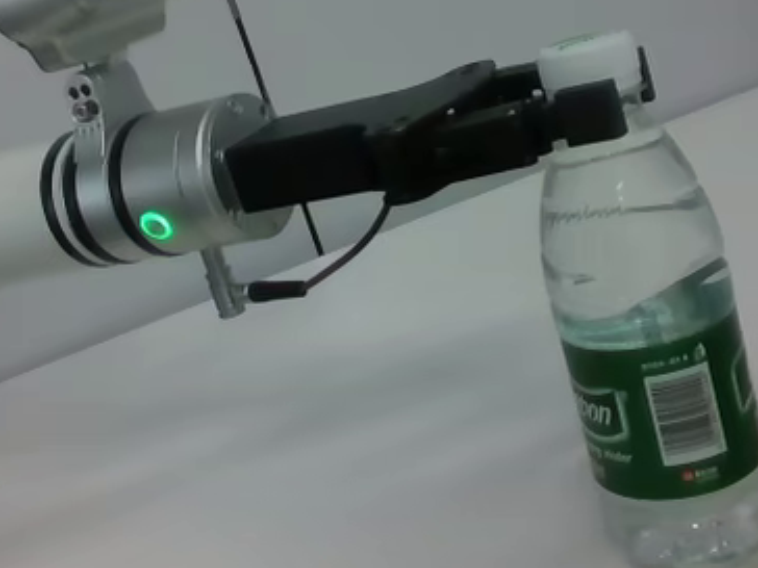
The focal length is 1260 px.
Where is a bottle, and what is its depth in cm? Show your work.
Pixel: (638, 284)
Edge pixels: (557, 324), (732, 286)
Span in the image = √((732 − 557)² + (324 − 286)²) = 179 px
Actual span ≈ 5.7 cm
Depth = focal length × actual span / span in the image = 1260 × 5.7 / 179 = 40.1 cm
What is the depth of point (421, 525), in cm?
50.0
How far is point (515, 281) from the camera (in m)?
0.69
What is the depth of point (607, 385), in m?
0.40
